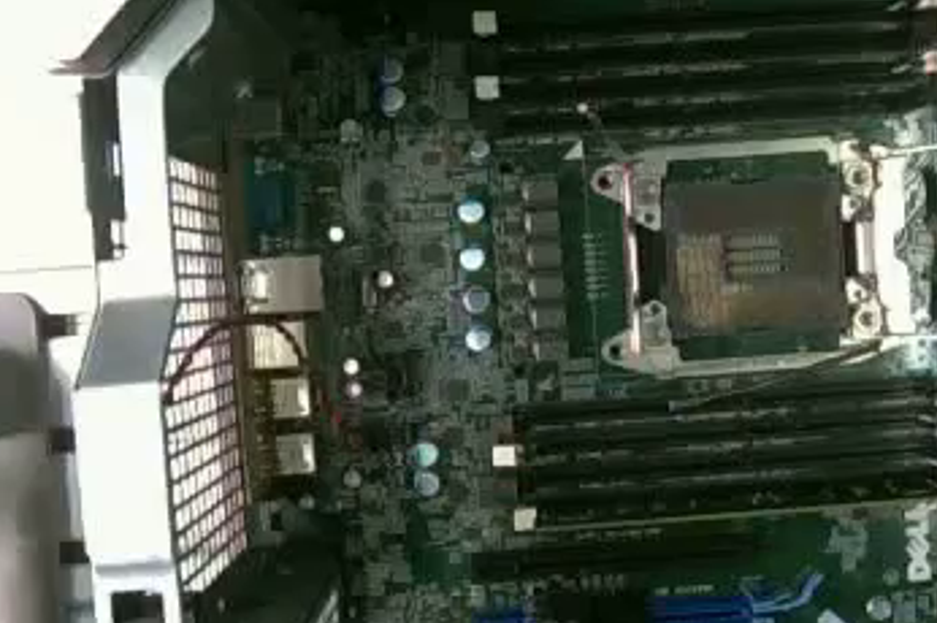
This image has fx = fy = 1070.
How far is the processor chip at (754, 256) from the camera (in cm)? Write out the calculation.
Physical size ≈ 5.7 cm
Edge pixels: (668, 260), (841, 253)
Size in the image = √((841 - 668)² + (260 - 253)²) = 173 px
Depth = focal length × physical size / size in the image = 1070 × 5.7 / 173 = 35.3 cm
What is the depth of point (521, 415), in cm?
34.9
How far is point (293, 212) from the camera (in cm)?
34.7
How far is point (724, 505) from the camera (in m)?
0.350
